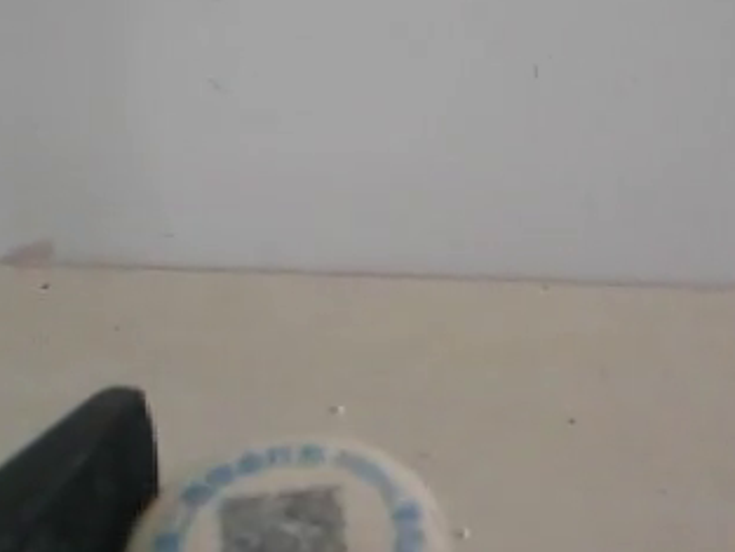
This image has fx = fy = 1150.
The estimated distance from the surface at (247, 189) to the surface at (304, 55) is 68 millimetres.
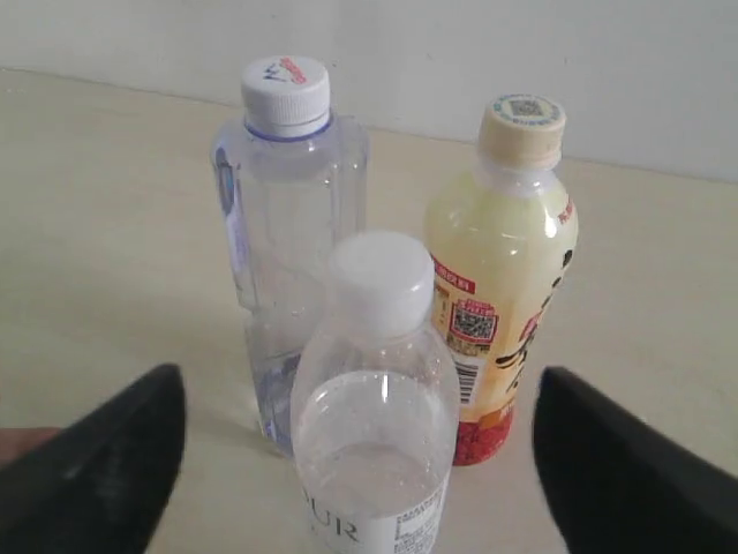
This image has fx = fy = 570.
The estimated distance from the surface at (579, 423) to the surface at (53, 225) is 500 millimetres.
